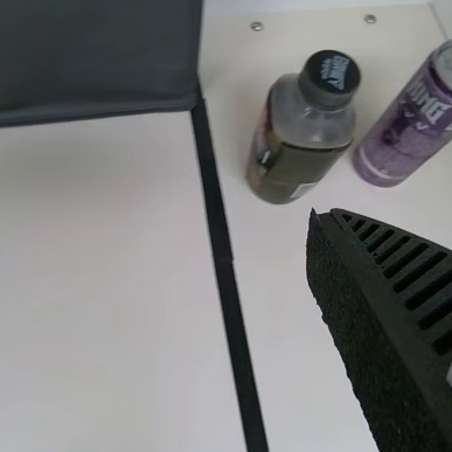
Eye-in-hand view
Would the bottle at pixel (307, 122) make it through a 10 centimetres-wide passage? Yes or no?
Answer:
yes
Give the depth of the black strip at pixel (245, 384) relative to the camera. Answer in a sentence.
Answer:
The black strip at pixel (245, 384) has a depth from the camera of 37.9 centimetres.
